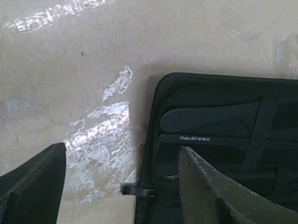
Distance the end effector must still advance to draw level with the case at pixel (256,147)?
83 millimeters.

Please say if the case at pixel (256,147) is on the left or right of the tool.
For the case at pixel (256,147), it's right.

